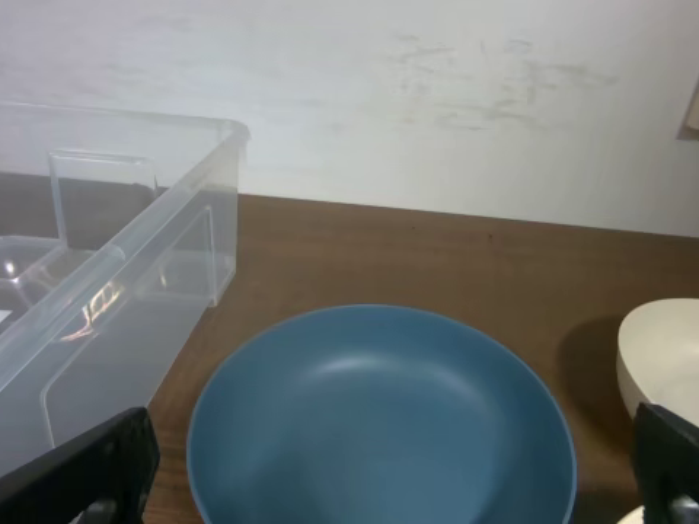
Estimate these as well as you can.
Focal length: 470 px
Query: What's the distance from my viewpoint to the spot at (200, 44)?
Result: 21.9 inches
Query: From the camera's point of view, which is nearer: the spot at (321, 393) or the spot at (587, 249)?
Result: the spot at (321, 393)
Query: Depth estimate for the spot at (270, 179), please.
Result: 24.7 inches
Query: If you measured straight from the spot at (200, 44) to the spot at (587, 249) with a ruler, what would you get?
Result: 20.4 inches
